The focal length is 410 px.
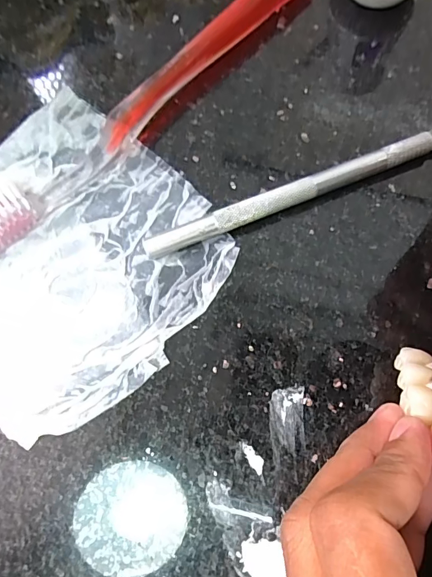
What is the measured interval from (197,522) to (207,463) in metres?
0.02

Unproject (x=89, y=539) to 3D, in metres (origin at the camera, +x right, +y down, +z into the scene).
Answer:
(-0.043, 0.085, 0.130)

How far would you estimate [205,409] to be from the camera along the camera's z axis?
0.470 feet

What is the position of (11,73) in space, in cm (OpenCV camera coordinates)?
(-8.6, -8.8, 20.0)

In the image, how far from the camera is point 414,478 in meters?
0.09

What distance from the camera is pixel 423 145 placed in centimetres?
16.5

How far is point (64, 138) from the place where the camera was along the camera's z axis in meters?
0.18

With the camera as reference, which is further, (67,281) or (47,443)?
(67,281)

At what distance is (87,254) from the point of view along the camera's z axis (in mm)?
167

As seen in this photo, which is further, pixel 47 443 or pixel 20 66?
pixel 20 66

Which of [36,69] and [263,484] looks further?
[36,69]

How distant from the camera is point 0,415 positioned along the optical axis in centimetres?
14.7

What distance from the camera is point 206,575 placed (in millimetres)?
123

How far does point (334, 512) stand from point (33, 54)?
21.4cm

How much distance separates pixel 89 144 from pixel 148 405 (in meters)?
0.11

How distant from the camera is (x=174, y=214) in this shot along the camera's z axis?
172 mm

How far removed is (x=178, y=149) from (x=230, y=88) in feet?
0.11

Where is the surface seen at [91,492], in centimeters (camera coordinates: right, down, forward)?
(-4.3, 7.1, 13.5)

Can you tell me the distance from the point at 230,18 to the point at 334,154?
69 millimetres

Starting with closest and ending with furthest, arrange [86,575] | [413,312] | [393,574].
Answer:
[393,574] → [86,575] → [413,312]

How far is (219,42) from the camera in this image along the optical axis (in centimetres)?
18.8

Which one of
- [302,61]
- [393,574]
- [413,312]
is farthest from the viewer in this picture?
[302,61]

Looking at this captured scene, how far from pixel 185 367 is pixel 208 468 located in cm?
3.6
